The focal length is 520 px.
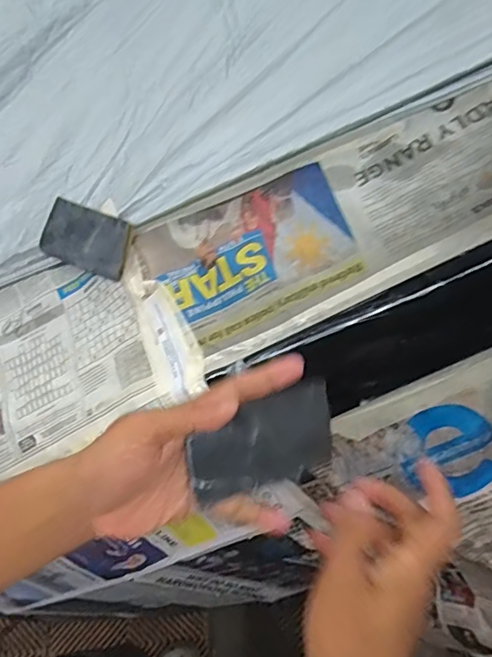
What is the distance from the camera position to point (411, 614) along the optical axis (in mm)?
327

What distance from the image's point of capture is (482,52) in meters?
0.467

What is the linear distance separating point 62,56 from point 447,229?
0.673 m

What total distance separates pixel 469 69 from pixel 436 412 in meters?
0.314

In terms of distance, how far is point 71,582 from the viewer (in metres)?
0.708

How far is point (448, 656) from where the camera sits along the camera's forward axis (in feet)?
4.179

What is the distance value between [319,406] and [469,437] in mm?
179

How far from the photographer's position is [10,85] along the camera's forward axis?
83.8cm

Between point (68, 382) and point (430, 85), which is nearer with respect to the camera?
point (430, 85)

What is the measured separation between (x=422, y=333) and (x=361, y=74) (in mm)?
278

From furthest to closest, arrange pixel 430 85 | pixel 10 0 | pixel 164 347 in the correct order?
pixel 10 0 → pixel 164 347 → pixel 430 85

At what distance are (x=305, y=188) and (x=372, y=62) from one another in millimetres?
147

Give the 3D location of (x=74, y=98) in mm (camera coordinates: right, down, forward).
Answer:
(-249, -333, 750)

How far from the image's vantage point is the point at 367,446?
20.31 inches

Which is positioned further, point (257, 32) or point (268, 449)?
point (257, 32)

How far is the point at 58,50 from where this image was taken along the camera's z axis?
0.822m

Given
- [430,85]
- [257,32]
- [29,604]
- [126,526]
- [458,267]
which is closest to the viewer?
[126,526]

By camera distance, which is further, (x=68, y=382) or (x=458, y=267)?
(x=68, y=382)

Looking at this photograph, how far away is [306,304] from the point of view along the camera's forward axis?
49.2 cm

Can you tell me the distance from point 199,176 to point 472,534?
45.0cm

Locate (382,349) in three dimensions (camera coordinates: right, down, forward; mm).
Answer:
(121, 18, 460)

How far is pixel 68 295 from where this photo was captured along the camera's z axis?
63.6 centimetres

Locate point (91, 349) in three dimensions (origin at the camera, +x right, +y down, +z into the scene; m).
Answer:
(-0.176, 0.024, 0.593)
